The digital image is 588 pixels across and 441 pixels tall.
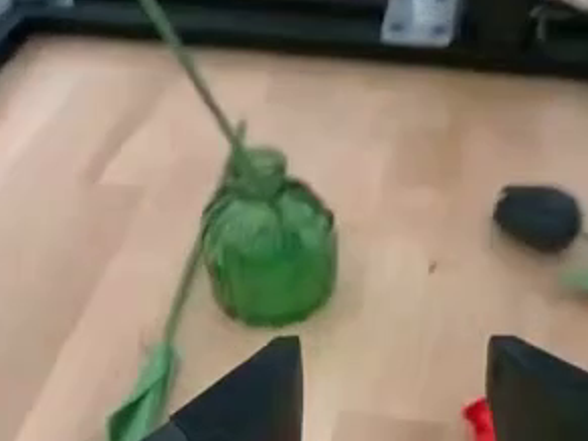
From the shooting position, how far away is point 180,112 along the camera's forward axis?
18.40 inches

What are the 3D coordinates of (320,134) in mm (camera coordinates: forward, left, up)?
(441, -18, 56)

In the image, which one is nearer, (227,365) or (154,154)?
(227,365)

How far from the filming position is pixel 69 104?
48.2 centimetres

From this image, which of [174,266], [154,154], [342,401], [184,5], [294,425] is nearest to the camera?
[294,425]

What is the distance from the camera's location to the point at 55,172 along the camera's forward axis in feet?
1.408

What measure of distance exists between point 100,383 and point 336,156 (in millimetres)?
201

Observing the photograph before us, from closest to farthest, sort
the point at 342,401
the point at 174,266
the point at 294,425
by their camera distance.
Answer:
the point at 294,425
the point at 342,401
the point at 174,266

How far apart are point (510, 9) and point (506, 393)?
41.2 cm

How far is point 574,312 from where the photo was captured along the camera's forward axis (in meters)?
0.326

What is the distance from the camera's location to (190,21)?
0.524 metres

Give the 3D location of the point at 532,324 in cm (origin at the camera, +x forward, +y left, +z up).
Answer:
(32.3, -12.2, -5.3)

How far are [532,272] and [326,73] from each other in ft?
0.733

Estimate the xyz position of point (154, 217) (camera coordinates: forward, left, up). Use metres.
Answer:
(0.395, 0.082, 0.001)

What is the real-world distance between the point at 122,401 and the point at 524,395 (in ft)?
0.841

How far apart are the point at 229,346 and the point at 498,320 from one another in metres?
0.137

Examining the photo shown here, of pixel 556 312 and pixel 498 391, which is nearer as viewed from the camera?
pixel 498 391

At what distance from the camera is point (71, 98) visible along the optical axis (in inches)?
19.14

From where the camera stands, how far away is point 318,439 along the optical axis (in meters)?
0.289

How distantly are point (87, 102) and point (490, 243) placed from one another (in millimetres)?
298

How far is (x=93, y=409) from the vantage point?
0.307 meters

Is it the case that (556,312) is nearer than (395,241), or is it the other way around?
(556,312)

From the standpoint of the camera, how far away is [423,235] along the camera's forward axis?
371 mm
